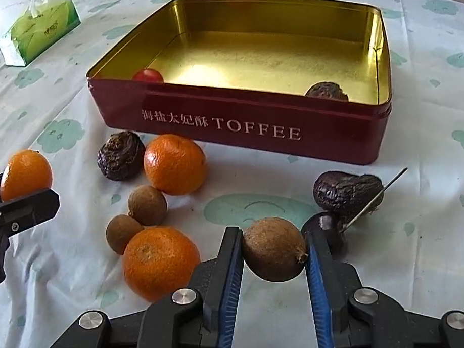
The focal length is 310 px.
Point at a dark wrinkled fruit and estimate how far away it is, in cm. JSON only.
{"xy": [122, 153], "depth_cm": 19.8}
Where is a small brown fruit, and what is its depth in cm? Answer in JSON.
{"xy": [273, 249], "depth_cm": 10.7}
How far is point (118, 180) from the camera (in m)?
0.203
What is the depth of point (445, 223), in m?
0.174
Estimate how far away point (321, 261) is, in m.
0.096
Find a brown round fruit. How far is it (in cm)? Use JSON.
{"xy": [122, 228], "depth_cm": 15.8}
